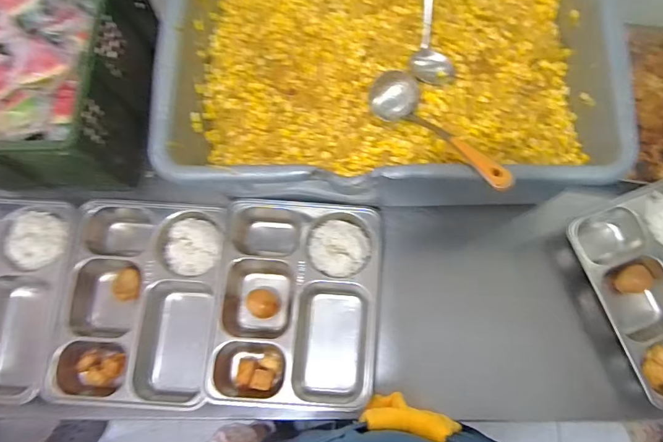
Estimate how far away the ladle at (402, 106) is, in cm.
54.2
